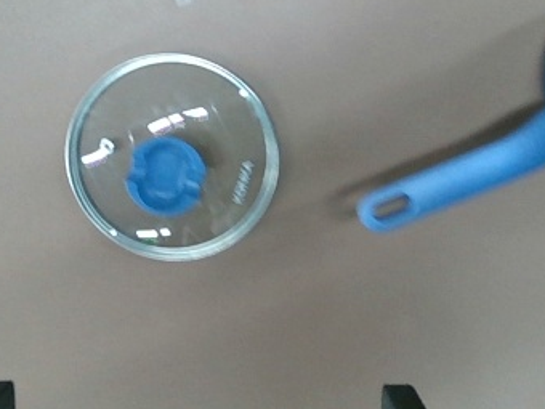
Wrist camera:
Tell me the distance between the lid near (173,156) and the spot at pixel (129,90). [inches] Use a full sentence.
A string stretched from the lid near (173,156) to the spot at pixel (129,90) would measure 3.0 inches.

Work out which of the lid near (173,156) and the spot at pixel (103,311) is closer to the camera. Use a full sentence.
Of the lid near (173,156) and the spot at pixel (103,311), the camera is closer to the lid near (173,156).

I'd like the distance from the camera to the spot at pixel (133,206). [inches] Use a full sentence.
The spot at pixel (133,206) appears at a camera distance of 20.5 inches.

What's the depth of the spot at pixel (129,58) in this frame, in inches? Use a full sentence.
The spot at pixel (129,58) is at a depth of 19.0 inches.

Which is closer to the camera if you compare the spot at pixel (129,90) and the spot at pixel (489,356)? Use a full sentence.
Weighing the spot at pixel (129,90) against the spot at pixel (489,356) for camera distance, the nearer is the spot at pixel (129,90).

